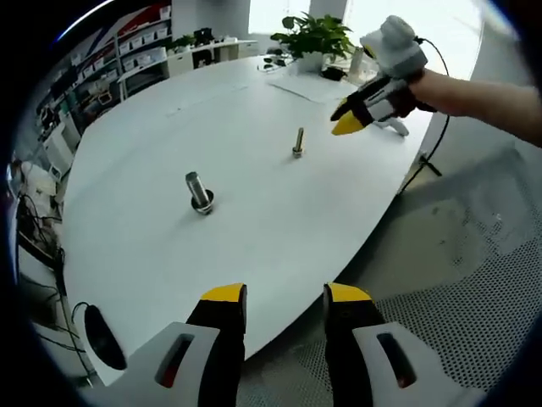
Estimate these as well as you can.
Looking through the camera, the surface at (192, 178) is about 19.8 cm away.
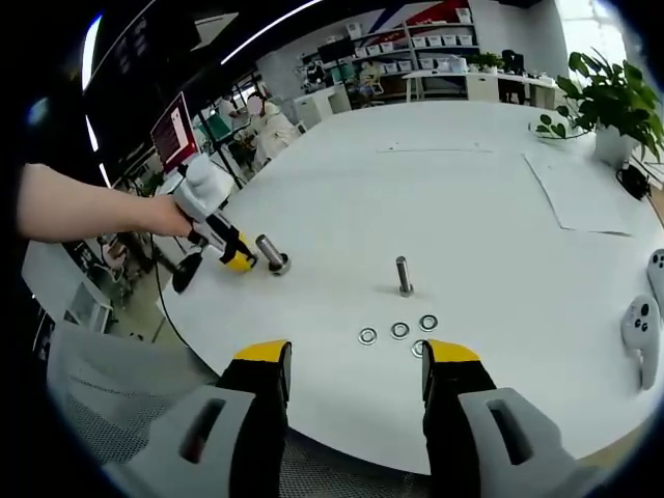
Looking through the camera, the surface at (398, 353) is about 20.1 cm away.
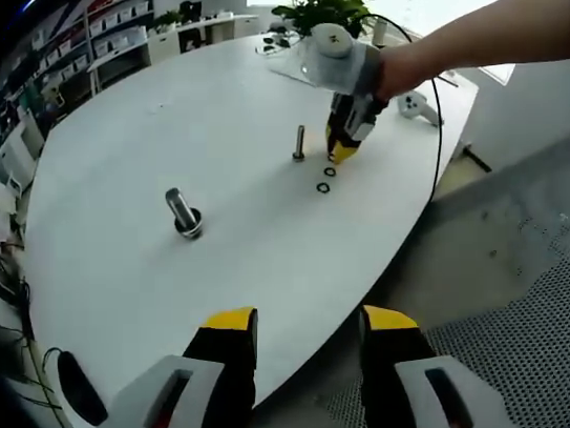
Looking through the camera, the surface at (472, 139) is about 157.9 cm away.
